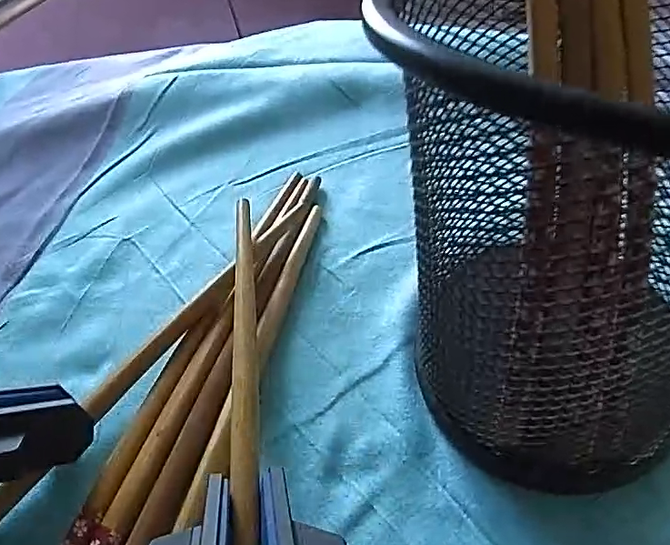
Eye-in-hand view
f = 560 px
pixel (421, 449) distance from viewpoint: 13.5 cm
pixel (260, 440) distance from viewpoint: 14.2 cm
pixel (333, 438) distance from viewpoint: 14.0 cm
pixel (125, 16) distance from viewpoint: 80.3 cm
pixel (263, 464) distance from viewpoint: 13.7 cm
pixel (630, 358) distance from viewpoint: 9.4 cm
